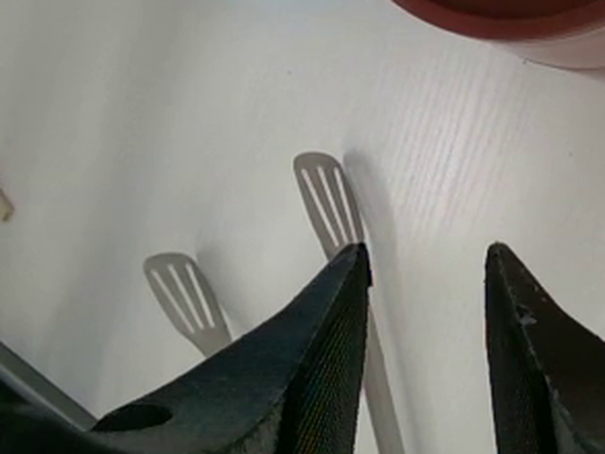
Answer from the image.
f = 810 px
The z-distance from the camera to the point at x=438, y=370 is 430mm.
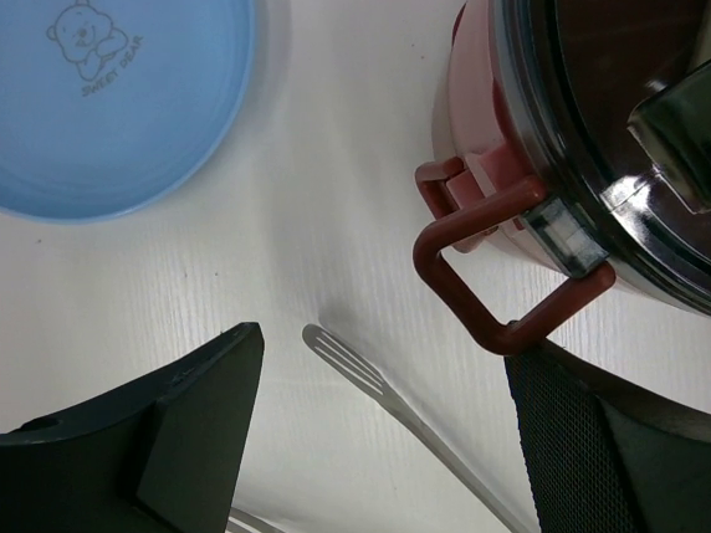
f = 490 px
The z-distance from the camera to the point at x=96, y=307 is 286mm.
